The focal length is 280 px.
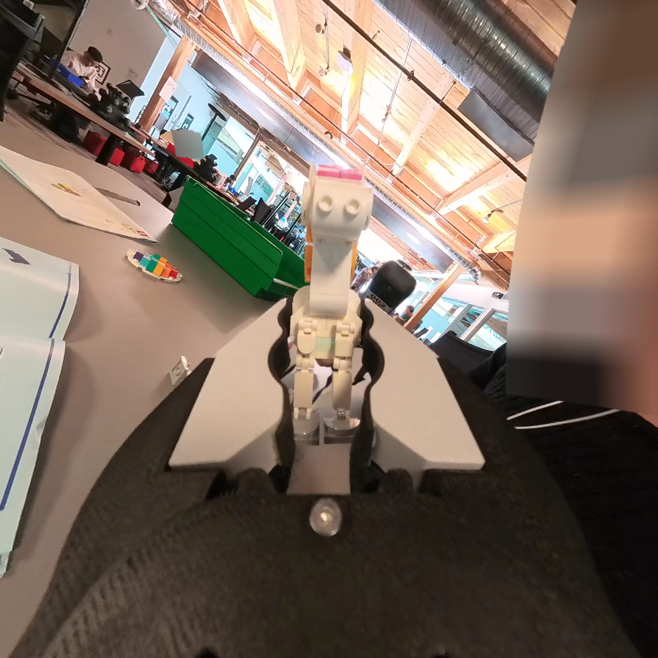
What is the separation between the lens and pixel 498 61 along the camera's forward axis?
1.825m

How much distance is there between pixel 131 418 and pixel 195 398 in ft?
0.392

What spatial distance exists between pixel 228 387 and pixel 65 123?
5964mm

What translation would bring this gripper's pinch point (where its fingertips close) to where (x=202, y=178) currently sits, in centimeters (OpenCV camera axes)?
(-178.4, -210.1, 372.6)

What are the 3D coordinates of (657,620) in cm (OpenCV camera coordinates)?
(15.6, 13.9, 13.2)

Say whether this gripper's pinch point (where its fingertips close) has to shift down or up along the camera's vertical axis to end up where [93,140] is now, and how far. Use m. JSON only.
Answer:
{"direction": "up", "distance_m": 2.797}

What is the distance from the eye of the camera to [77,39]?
451.3 cm

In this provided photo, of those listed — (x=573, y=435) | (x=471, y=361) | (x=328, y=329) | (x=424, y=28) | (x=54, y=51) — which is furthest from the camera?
(x=54, y=51)

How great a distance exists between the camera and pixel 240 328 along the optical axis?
0.369 meters

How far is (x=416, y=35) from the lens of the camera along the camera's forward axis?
2003 millimetres

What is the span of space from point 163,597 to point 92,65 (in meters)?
5.486

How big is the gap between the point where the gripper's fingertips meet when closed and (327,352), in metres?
0.041

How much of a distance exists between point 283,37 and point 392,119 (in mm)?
1996

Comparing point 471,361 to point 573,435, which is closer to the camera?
point 573,435

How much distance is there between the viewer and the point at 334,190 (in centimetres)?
8.9

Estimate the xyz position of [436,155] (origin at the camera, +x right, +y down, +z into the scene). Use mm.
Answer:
(1821, -2957, 4694)

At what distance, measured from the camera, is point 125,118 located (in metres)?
2.677

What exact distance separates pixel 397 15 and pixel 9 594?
3.054m

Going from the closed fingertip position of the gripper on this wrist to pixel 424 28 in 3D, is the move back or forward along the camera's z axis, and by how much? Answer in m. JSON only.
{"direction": "forward", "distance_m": 1.773}

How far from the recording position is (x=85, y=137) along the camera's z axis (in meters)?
4.088

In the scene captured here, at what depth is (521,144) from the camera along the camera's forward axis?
2205 millimetres

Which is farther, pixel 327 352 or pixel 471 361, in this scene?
pixel 471 361

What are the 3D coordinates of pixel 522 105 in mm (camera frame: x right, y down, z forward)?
(1356, -1567, 1931)

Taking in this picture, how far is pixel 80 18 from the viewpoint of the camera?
14.277ft

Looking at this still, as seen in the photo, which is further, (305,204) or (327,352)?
(327,352)

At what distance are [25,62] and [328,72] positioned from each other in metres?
4.162

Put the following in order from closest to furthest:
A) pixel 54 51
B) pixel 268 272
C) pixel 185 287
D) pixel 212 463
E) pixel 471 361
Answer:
1. pixel 212 463
2. pixel 185 287
3. pixel 268 272
4. pixel 471 361
5. pixel 54 51
